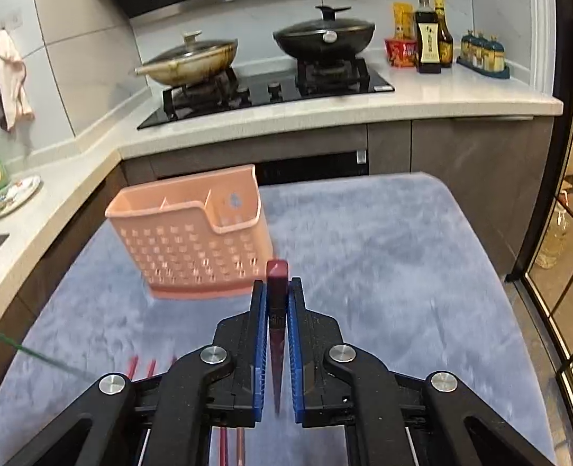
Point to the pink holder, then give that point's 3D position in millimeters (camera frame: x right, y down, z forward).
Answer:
[192,246], at (-109, 16, 369)

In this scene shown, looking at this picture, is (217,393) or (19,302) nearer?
(217,393)

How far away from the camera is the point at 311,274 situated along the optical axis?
1.382 feet

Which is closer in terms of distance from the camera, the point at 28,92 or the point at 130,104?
the point at 28,92

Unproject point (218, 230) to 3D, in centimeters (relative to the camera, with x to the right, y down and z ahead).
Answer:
(-7.4, -0.2, 35.4)

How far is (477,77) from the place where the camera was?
877mm

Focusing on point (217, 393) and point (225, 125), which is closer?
point (217, 393)

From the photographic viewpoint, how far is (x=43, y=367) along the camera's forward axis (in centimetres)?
34.4

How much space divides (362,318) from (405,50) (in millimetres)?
1016

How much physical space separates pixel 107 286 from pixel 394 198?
48.8 cm

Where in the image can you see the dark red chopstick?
(278, 270)

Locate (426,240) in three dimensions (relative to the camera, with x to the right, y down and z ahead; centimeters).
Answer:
(19.5, 1.2, 43.0)

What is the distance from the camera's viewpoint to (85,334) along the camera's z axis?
15.34 inches

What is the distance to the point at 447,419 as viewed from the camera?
53 millimetres

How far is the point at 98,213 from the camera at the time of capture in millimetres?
716

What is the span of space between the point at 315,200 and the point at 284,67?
33.81 inches

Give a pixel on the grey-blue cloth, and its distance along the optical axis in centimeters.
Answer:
[382, 235], 45.4 centimeters

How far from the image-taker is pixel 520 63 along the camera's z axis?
79.1 cm

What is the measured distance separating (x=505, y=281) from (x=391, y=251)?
43.65 inches

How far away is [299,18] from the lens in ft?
3.517
